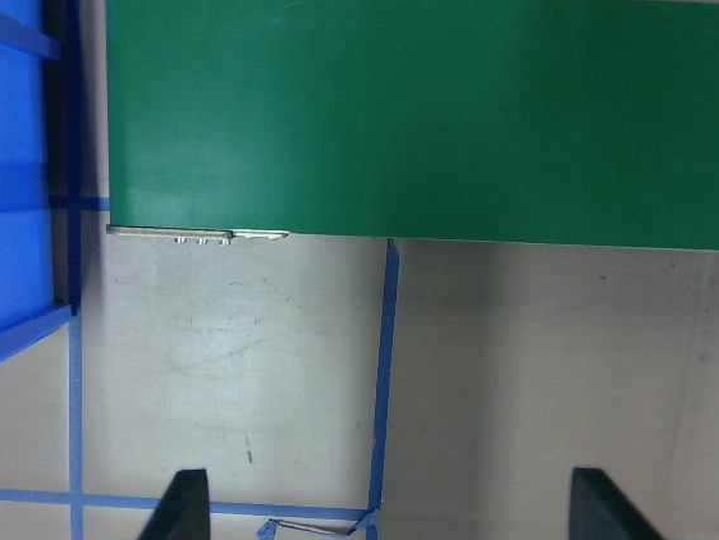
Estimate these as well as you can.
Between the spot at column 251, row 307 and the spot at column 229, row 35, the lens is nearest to the spot at column 229, row 35.
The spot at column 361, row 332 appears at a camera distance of 18 inches.
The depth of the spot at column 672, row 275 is 18 inches.
